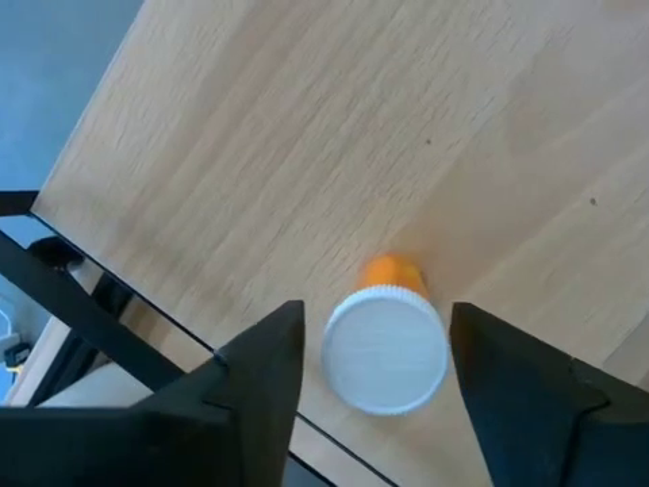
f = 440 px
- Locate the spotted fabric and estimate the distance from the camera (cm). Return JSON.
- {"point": null, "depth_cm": null}
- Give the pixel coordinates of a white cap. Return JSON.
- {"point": [383, 342]}
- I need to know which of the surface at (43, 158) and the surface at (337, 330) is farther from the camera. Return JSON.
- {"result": "surface at (43, 158)"}
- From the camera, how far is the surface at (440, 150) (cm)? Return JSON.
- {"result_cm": 14.0}
